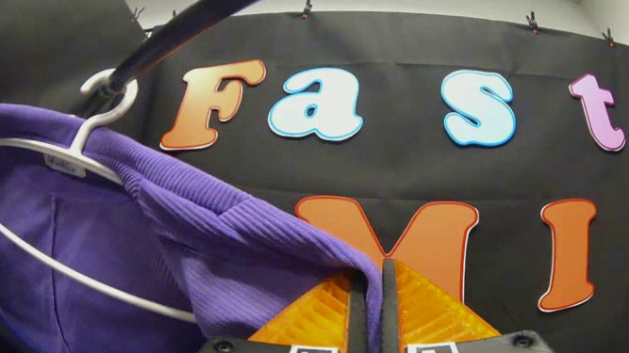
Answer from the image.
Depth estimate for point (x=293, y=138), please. Looks like 25.3 in.
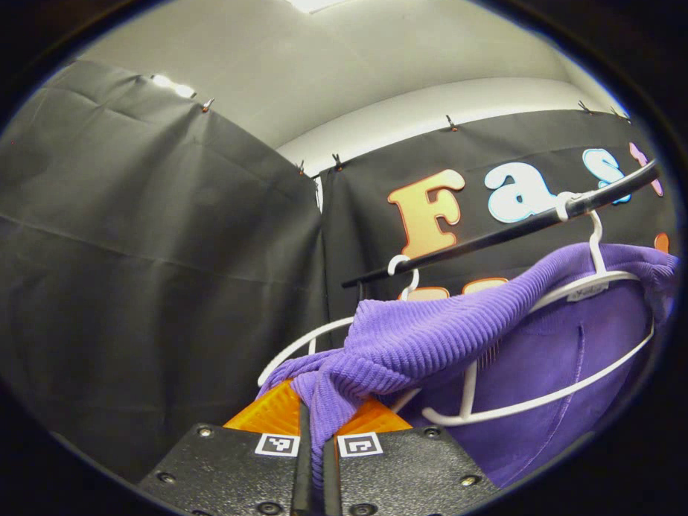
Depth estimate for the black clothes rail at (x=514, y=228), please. Looks like 7.8 in.
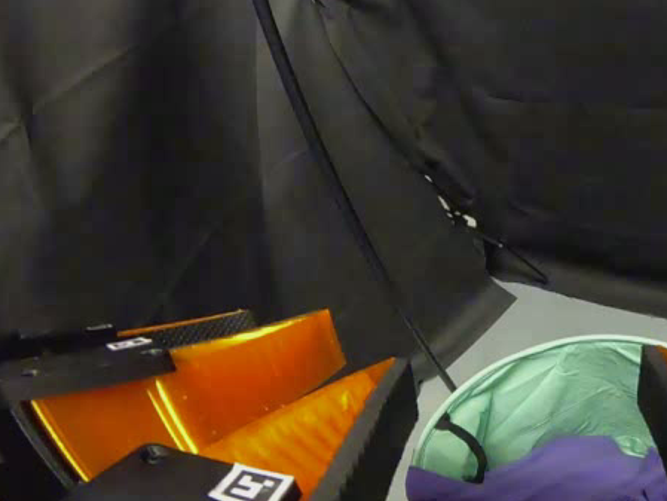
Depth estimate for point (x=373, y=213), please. Looks like 39.5 in.
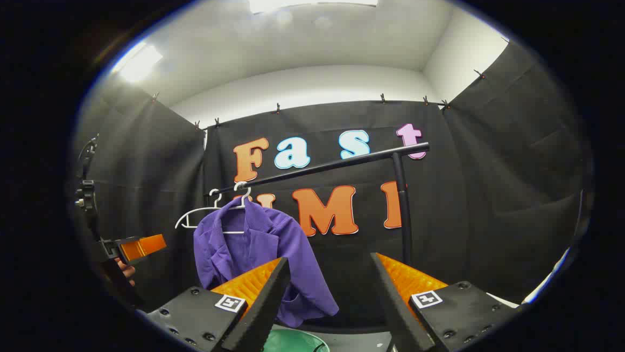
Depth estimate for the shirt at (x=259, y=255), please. Looks like 21.0 in.
